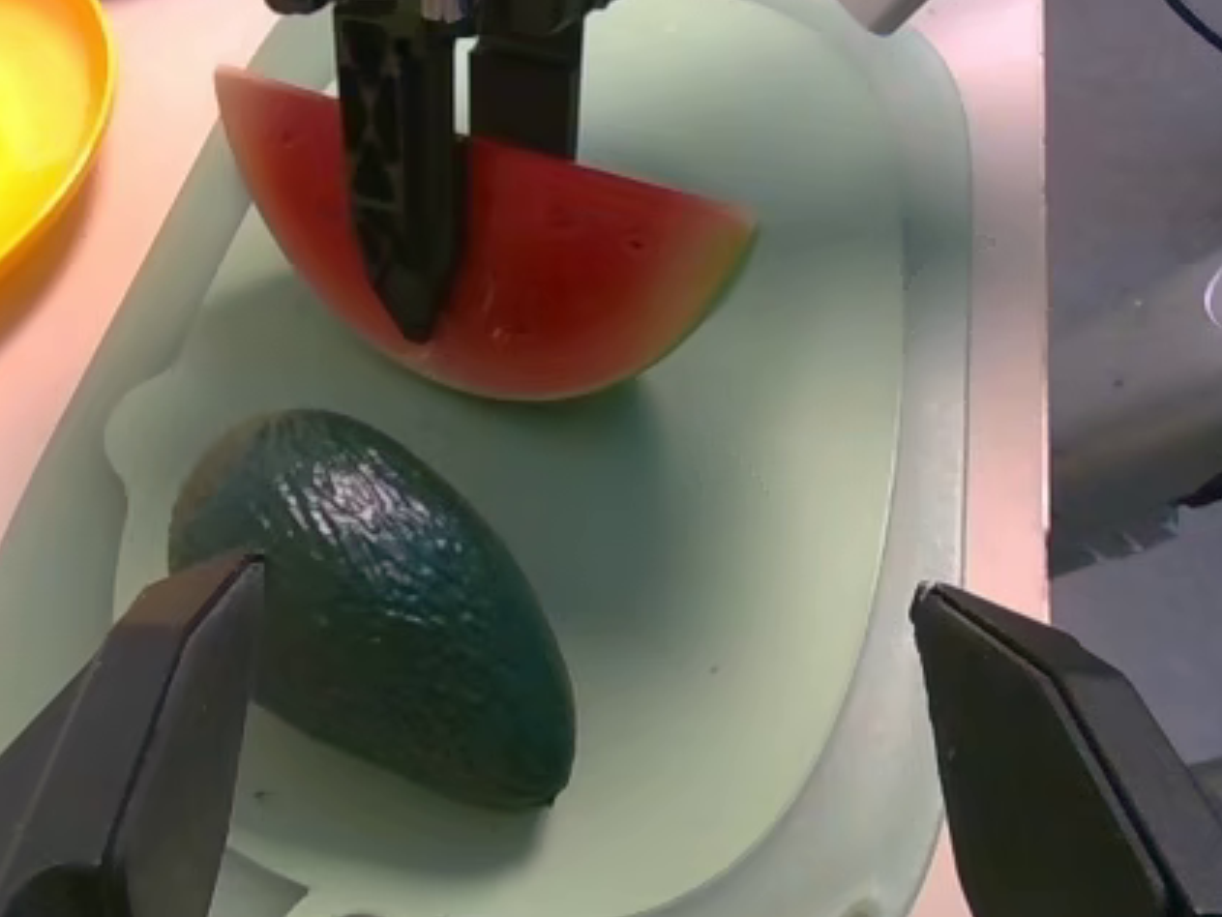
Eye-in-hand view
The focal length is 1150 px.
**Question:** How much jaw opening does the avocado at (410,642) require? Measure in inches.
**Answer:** Roughly 1.9 in.

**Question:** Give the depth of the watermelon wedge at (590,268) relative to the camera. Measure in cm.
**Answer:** About 21.6 cm.

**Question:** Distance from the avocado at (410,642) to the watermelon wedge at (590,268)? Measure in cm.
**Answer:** They're about 8.0 cm apart.

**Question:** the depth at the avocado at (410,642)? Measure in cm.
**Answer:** Roughly 18.8 cm from the viewpoint.

